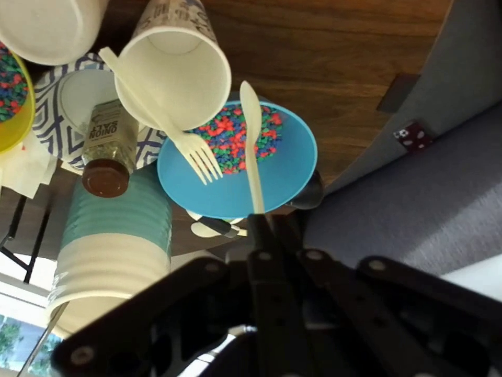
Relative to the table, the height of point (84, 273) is 0.175 m.
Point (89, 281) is 0.185 m above the table.
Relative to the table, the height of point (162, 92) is 0.112 m.
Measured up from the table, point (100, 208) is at 0.091 m.
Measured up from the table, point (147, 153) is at 0.033 m.
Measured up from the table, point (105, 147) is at 0.081 m.
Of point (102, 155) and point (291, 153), point (291, 153) is lower.
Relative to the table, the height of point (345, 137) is 0.000 m.
